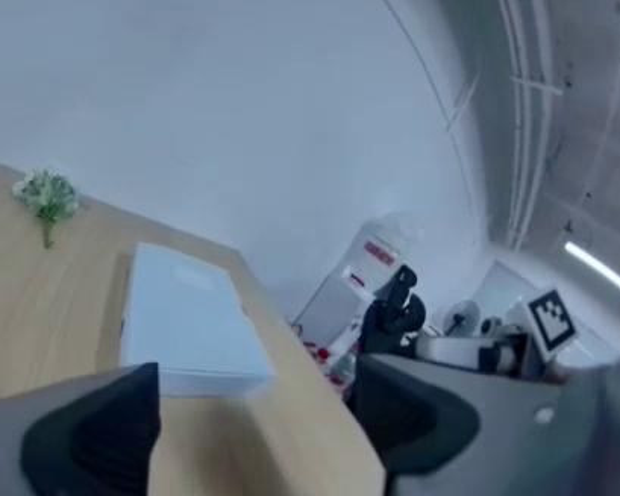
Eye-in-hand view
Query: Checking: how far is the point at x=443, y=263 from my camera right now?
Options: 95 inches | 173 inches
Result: 95 inches
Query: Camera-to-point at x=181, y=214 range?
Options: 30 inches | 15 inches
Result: 30 inches
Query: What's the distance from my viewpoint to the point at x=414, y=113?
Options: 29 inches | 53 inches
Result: 53 inches
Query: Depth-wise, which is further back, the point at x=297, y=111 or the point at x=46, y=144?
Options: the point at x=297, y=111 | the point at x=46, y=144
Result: the point at x=297, y=111
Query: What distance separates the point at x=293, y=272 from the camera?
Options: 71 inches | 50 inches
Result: 50 inches
